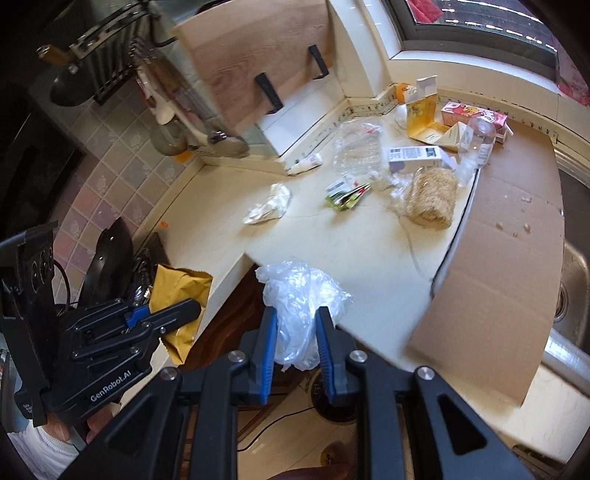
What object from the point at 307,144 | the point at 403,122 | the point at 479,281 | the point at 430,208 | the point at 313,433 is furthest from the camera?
the point at 313,433

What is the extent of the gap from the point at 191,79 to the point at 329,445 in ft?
4.34

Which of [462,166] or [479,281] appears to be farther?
[462,166]

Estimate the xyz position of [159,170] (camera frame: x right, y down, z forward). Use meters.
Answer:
(-0.510, -0.312, 0.693)

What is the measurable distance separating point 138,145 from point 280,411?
129.3 centimetres

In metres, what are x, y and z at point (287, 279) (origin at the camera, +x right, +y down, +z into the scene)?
(-0.005, 0.015, 0.132)

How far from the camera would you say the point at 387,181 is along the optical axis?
12.44 inches

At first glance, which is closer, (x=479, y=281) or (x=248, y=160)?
(x=479, y=281)

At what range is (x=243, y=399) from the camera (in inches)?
2.54

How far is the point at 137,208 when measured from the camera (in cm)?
68.8

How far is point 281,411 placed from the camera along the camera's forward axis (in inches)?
35.67

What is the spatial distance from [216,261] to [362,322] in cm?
31.1

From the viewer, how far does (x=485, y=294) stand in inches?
7.11

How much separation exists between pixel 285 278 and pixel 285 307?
1.8cm

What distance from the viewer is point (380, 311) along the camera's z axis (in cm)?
24.5

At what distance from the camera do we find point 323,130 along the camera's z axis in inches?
18.48

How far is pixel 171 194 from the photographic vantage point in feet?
2.48
